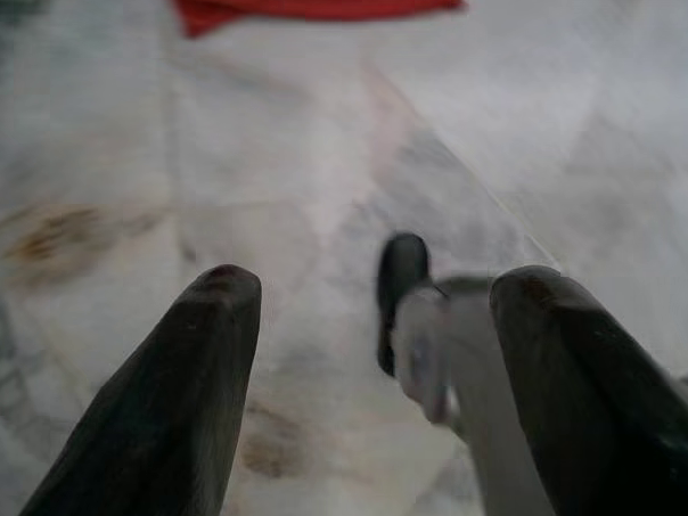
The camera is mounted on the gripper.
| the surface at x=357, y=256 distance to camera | 0.62 meters |
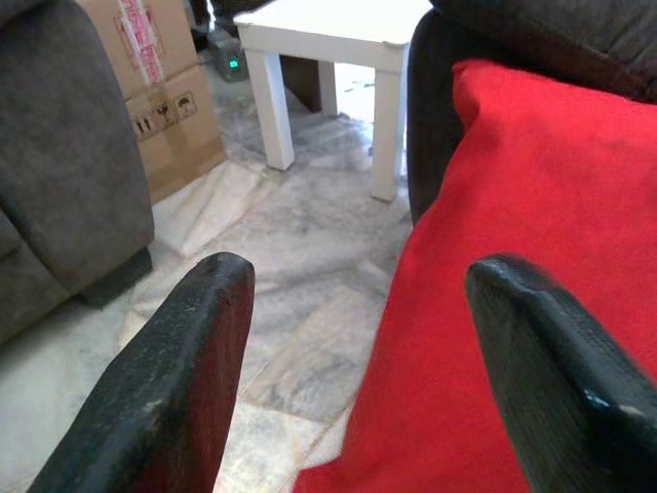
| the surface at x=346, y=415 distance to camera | 0.61 meters |
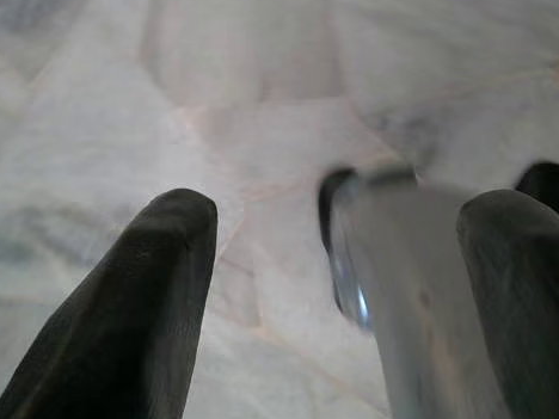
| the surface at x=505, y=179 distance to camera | 0.60 meters |
